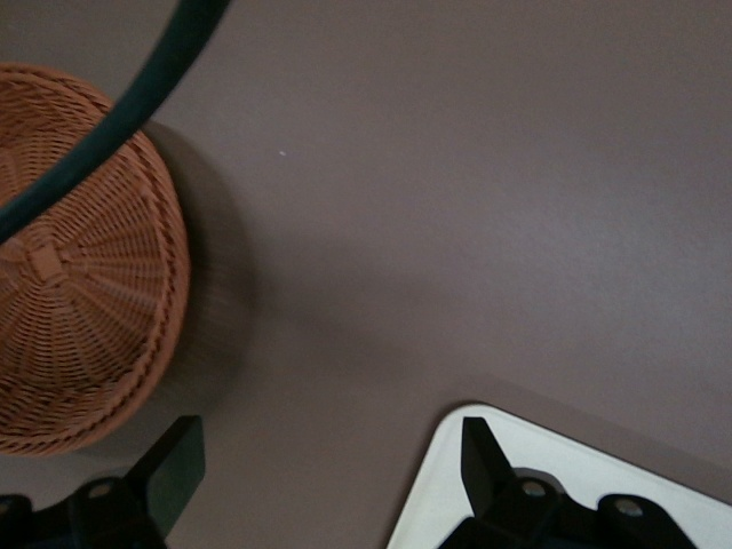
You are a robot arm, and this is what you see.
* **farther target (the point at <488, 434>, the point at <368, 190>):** The point at <368, 190>.
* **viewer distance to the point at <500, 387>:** 33.1 cm.
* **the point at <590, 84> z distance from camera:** 30.9 cm.
